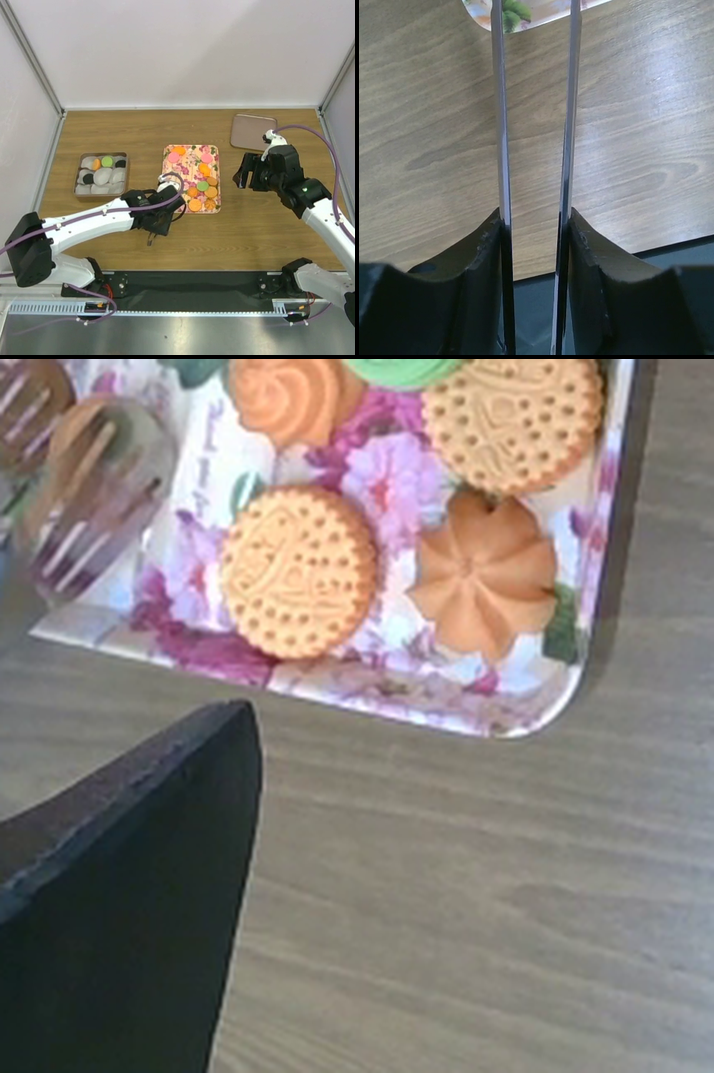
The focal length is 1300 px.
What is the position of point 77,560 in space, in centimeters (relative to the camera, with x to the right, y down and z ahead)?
(-8.3, -4.8, 40.5)

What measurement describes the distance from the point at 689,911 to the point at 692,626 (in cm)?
7.4

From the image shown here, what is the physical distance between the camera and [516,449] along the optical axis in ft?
1.069

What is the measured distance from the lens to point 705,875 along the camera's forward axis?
32.9 cm

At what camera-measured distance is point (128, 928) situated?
114 millimetres

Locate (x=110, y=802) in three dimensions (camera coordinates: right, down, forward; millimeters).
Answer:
(-21, 7, 118)

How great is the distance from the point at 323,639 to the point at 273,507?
3.9 cm

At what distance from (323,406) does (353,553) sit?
0.134ft

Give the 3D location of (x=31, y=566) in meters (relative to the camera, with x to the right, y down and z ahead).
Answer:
(-0.097, -0.046, 0.408)

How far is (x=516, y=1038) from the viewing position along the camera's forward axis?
0.360 metres

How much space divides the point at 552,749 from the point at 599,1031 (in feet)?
0.249

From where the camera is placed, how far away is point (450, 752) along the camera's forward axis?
0.360 metres

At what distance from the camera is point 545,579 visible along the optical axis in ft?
1.095

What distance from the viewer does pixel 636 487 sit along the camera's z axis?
1.068 feet

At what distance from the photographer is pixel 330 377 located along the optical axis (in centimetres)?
34.9

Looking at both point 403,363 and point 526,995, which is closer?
point 403,363

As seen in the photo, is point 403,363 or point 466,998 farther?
point 466,998

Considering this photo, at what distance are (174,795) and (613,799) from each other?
228mm

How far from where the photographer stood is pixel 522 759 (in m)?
0.350

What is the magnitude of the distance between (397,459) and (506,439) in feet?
0.125
